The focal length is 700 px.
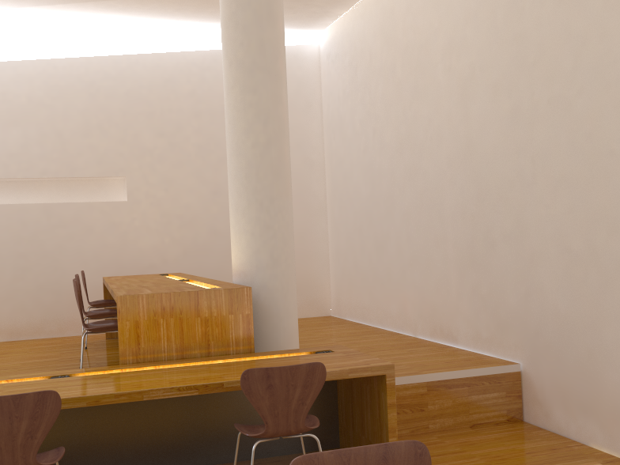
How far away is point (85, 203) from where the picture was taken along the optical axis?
23.9ft

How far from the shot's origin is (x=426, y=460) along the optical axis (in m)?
1.82

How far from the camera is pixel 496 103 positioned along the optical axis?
4756 millimetres

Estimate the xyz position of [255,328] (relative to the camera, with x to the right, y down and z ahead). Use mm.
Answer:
(-357, 623, 4525)

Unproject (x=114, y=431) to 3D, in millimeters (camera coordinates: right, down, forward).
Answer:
(-1056, 1073, 3739)

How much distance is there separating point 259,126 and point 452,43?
1.73 meters

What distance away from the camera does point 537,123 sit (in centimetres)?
434

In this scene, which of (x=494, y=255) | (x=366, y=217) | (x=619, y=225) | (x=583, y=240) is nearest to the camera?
(x=619, y=225)

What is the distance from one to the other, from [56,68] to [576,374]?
5.79m

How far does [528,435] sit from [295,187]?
14.4ft

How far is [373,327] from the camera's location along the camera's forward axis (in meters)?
6.78

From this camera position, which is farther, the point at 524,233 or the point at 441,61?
the point at 441,61

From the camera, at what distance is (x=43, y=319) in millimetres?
7105

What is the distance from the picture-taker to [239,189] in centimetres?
457

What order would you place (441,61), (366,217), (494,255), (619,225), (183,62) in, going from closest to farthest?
(619,225) → (494,255) → (441,61) → (366,217) → (183,62)

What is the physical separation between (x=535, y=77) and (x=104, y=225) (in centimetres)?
470

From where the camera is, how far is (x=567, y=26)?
13.3 ft

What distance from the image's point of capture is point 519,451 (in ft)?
12.8

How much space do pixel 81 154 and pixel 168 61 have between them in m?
1.37

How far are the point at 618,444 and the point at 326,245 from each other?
4.65m

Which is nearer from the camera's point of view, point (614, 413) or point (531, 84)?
point (614, 413)

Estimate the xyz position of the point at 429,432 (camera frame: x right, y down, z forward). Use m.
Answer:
(0.75, 1.25, 4.35)

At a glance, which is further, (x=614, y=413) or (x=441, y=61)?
(x=441, y=61)
